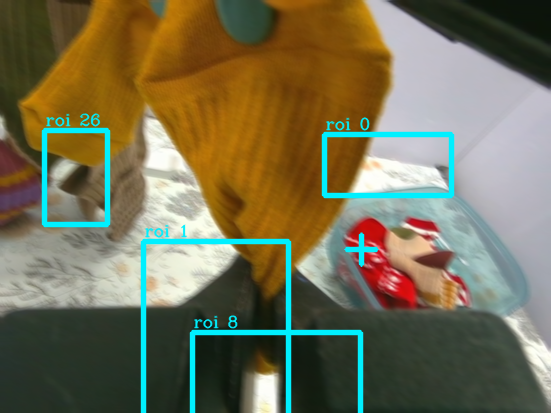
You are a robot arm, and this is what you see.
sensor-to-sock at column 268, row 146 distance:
9.3 centimetres.
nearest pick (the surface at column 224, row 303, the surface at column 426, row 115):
The surface at column 224, row 303.
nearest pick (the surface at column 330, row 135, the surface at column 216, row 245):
The surface at column 330, row 135.
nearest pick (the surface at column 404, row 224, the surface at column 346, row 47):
The surface at column 346, row 47.
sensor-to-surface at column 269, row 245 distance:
9.6 centimetres.
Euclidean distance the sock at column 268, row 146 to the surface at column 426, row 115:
75.9 centimetres.
